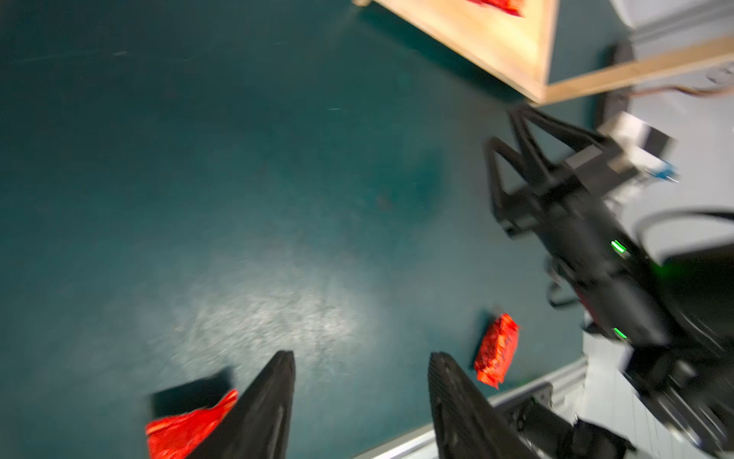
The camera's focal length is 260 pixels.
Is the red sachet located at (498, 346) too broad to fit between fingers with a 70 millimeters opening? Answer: no
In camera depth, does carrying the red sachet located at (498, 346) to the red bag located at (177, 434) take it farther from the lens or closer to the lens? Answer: closer
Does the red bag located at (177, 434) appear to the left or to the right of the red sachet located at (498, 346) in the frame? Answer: left
